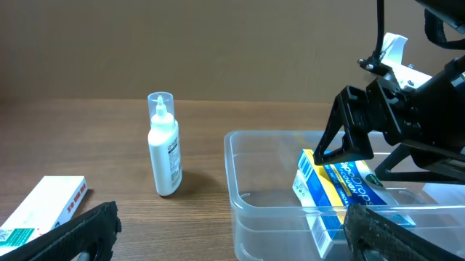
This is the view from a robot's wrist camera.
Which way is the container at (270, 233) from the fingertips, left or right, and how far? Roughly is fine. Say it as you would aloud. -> right: four centimetres
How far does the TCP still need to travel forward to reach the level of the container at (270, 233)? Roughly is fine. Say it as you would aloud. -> eight centimetres
